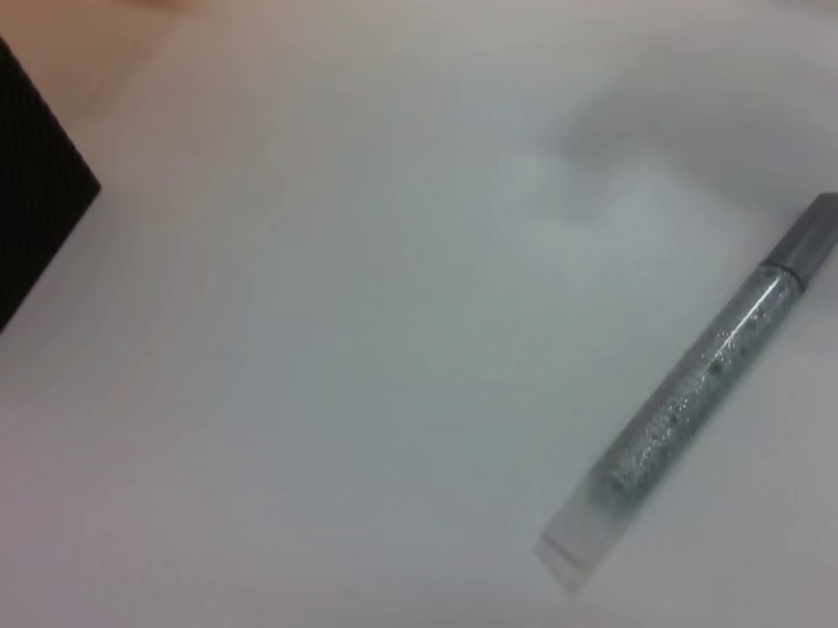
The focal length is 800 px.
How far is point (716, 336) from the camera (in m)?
0.216
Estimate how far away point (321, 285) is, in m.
0.234
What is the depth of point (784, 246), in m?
0.226
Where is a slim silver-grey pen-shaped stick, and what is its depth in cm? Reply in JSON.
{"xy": [694, 394], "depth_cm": 20.8}
